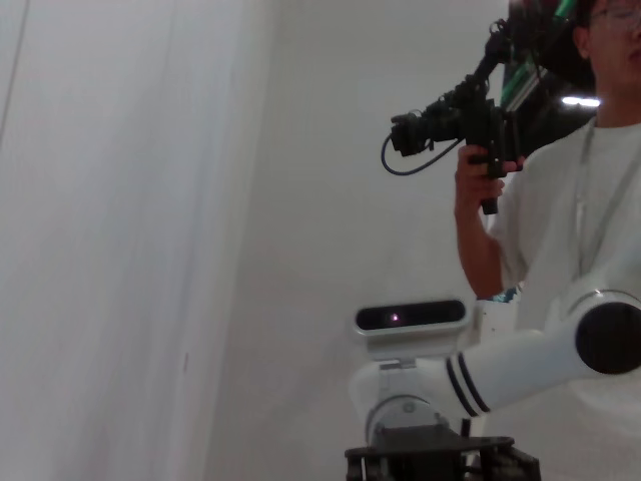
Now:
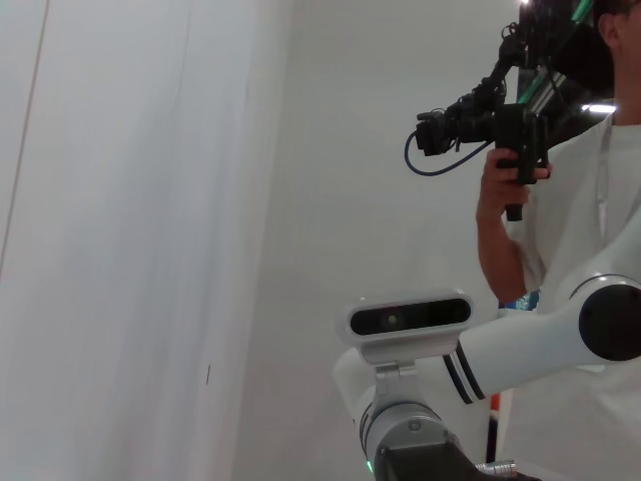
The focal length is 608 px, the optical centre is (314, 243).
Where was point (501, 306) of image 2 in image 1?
[479, 298]
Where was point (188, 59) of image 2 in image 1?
[168, 49]
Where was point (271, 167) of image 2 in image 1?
[249, 159]
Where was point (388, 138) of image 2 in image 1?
[367, 132]
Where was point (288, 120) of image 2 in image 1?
[267, 111]
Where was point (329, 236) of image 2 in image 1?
[306, 230]
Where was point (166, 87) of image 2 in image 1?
[145, 78]
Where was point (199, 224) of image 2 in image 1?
[176, 217]
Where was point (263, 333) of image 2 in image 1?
[239, 326]
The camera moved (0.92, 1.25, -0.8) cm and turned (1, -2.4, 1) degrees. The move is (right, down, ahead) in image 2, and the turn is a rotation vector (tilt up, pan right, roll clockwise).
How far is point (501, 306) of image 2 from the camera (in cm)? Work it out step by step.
Match in image 1: (479, 298)
Lens distortion: small
With the camera's turn undone = (479, 298) rotated by (-1, 2.4, -1) degrees = (508, 306)
Shift in x = 508 − 501 = 7 px, too small to triangulate
Estimated depth ≈ 176.5 cm
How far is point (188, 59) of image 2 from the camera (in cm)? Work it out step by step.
Match in image 1: (168, 49)
Lens distortion: small
With the camera's turn undone = (168, 49) rotated by (-1, 2.4, -1) degrees = (192, 65)
Shift in y = 65 − 59 = 6 px, too small to triangulate
Estimated depth ≈ 103.4 cm
